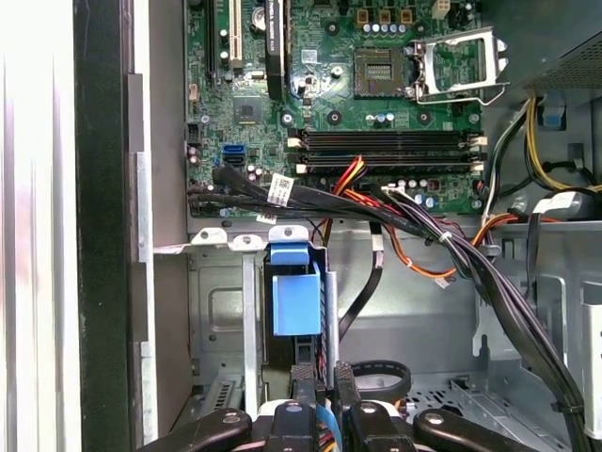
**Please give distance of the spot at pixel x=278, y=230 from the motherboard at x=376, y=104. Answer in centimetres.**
19.4

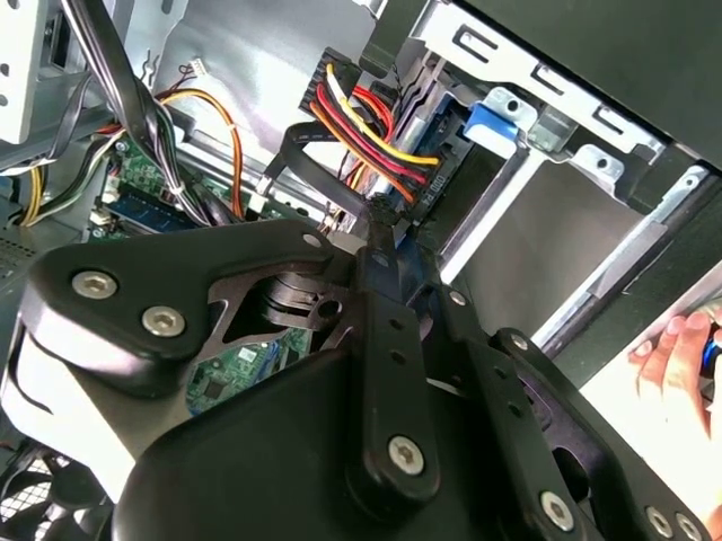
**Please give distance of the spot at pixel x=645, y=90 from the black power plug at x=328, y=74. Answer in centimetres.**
9.8

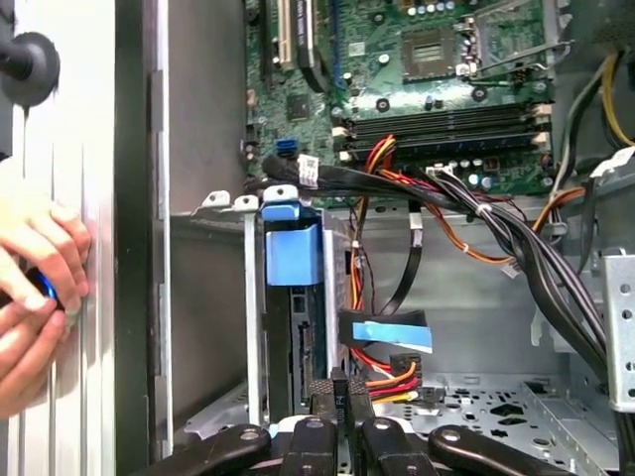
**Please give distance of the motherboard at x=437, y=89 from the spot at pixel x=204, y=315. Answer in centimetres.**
24.8

